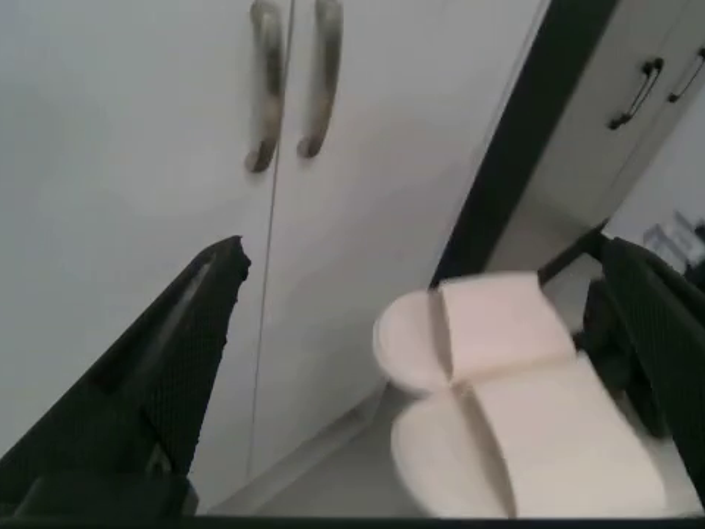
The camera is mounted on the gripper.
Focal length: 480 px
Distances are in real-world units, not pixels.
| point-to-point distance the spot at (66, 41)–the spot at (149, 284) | 0.111 metres. |
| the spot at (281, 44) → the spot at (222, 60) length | 0.033 metres. |
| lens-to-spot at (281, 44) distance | 0.233 metres. |
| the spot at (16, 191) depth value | 0.176 metres. |
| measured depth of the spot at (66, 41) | 0.168 metres. |
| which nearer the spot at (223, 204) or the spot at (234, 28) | The spot at (234, 28). |
